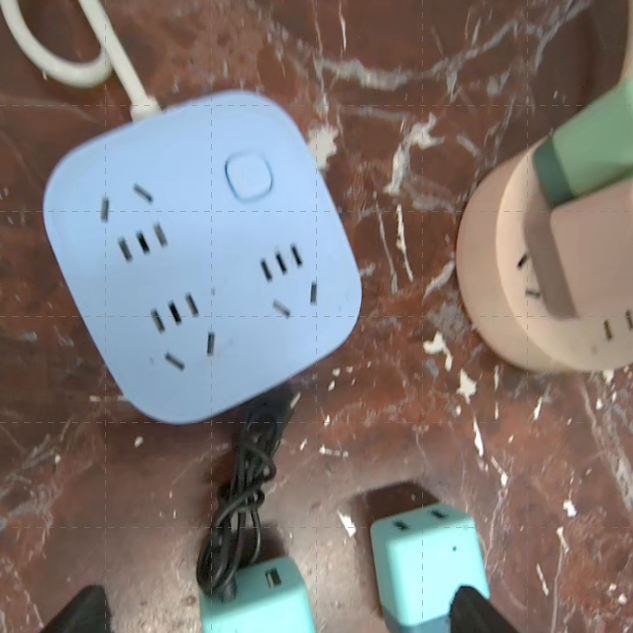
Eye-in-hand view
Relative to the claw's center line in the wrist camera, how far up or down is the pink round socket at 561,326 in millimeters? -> 16 millimeters up
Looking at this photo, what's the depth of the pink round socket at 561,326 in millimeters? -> 188 millimeters
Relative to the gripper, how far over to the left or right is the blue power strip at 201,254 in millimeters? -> 27 millimeters left
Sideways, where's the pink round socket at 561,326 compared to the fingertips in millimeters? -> 121 millimeters right
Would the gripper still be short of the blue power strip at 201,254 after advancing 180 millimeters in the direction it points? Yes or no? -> no
